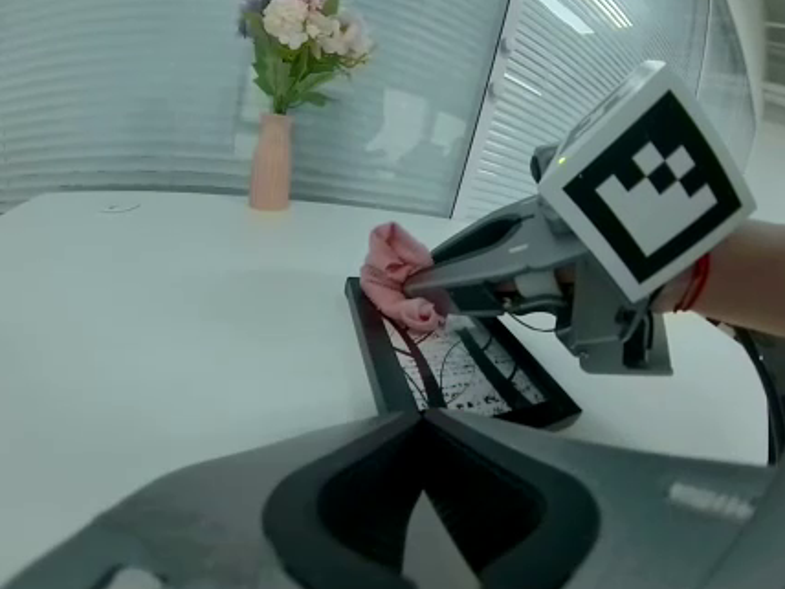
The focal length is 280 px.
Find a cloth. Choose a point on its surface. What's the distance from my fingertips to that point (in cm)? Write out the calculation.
Where the fingertips would meet: pixel (428, 393), depth ≈ 11.0 cm
Cloth: pixel (395, 257), depth ≈ 19.0 cm
Forward = object depth - fingertip depth = 19.0 - 11.0 = 8.0 cm
Right of the fingertips ≈ -1.8 cm
Down from the fingertips ≈ -5.9 cm
Straight-line distance = √(forward² + right² + down²) = √(8.0² + (-1.8)² + (-5.9)²) = 10.1 cm
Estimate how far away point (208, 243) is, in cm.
23.6
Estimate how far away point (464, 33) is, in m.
0.414
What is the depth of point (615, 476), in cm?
4.5
